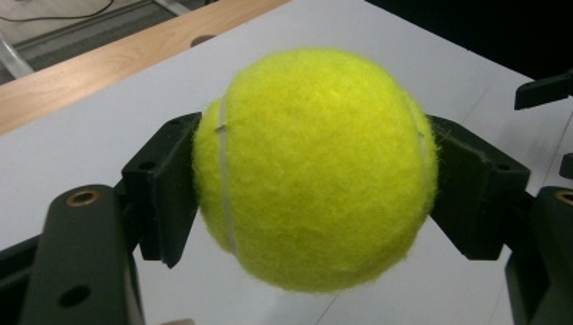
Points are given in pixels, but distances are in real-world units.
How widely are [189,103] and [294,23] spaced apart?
214 millimetres

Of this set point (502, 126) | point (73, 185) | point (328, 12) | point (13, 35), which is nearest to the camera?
point (73, 185)

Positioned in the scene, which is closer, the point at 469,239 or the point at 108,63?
the point at 469,239

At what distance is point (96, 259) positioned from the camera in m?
0.06

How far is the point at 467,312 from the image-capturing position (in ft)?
0.72

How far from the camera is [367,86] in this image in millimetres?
61

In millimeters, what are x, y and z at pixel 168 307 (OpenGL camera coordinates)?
(-77, -94, -202)

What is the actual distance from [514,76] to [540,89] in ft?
0.55

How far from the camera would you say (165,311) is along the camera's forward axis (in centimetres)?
20.0

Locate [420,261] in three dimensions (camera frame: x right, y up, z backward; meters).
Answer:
(0.105, -0.077, -0.241)

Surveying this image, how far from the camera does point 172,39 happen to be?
0.43 metres

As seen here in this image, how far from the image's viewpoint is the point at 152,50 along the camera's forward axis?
40.6 centimetres

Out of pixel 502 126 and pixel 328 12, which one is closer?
pixel 502 126

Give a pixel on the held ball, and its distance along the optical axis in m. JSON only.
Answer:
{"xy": [317, 168], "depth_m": 0.055}

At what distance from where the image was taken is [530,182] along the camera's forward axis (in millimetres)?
300

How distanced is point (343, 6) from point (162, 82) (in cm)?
31.3

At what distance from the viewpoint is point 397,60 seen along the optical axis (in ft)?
1.34

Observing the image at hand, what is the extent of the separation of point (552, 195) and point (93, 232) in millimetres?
100
